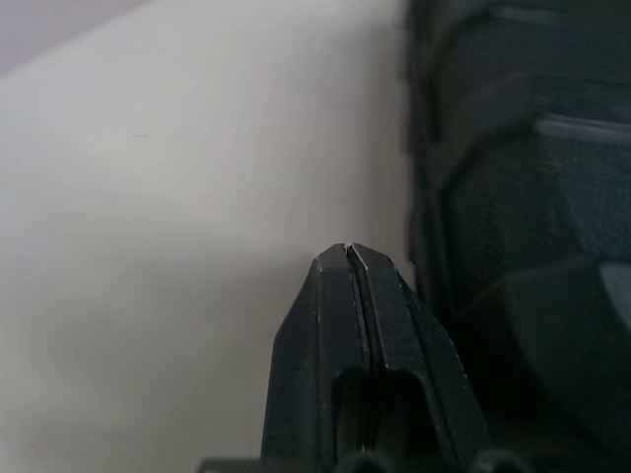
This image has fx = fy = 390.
What's the spatial distance between the point at (220, 212) and the textured shell @ (523, 187)? Use a full sentence. The textured shell @ (523, 187) lies at a distance from the point at (220, 212) of about 8.0cm.
What's the spatial distance between the point at (382, 353) and the point at (416, 229)? Use a full sentence. The point at (416, 229) lies at a distance from the point at (382, 353) of about 4.6cm.
What's the spatial distance between the point at (449, 242) and the point at (454, 191)? Use a full sentence. The point at (454, 191) lies at a distance from the point at (449, 242) of about 1.3cm.
What's the spatial distance between the point at (607, 146) and the point at (251, 253)? Use a full sentence. The point at (251, 253) lies at a distance from the point at (607, 146) of about 8.4cm.
Say which is more distant from the camera: the point at (449, 242) or the point at (251, 253). Use a full sentence. Comparing the point at (251, 253) and the point at (449, 242), the more distant object is the point at (251, 253).
In this picture, how far from the camera is the textured shell @ (523, 187)? Use a full sentence. The z-distance from the camera to the textured shell @ (523, 187) is 7.1cm.
